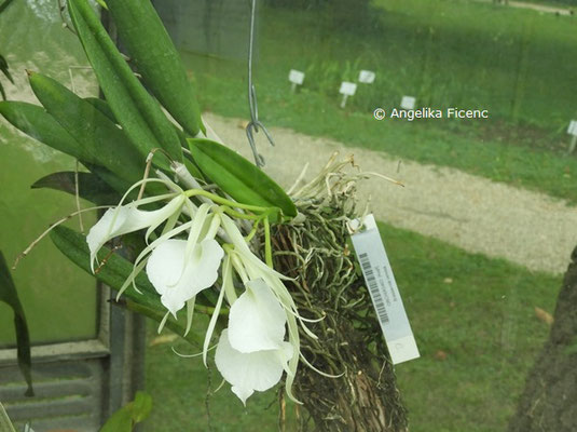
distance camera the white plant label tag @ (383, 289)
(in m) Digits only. 1.025
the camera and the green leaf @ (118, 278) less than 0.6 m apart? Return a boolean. false
